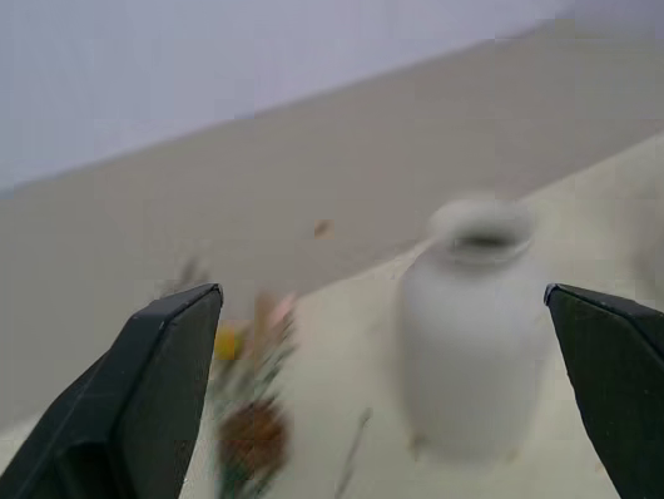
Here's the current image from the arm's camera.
- How far is point (256, 438) from me, looking through this camera? Tell me briefly.
- Roughly 278 millimetres.
- Range to point (475, 483)? Tell me briefly.
- I'd say 270 millimetres.
- Quick one: depth of point (243, 488)? Tell me briefly.
- 279 millimetres from the camera.
- Need depth of point (100, 468) from the camera. Tell me briefly.
- Estimated at 60 millimetres.
- Not the pixel distance, the real one: how far is point (513, 446) from point (475, 483)? Tell me briefly.
- Straight line: 31 millimetres.
- point (513, 446) or point (559, 290) nearer to camera
Tell me briefly.
- Looks like point (559, 290).
